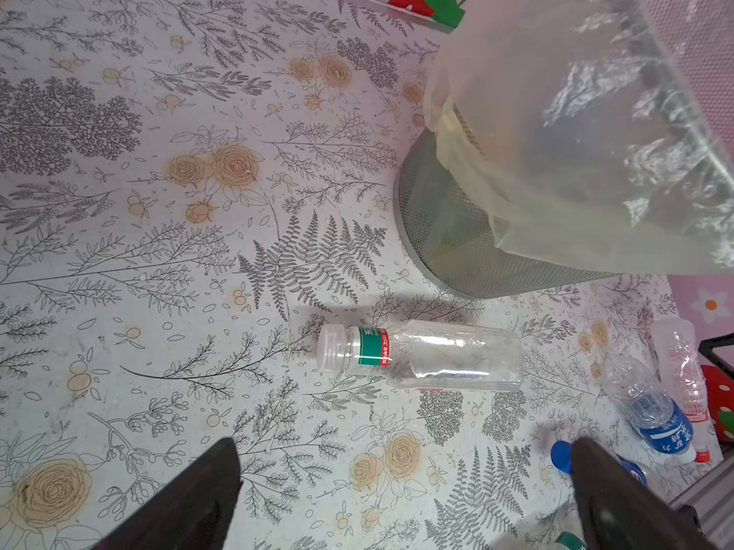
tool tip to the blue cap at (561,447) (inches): 14.5
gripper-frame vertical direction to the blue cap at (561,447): down
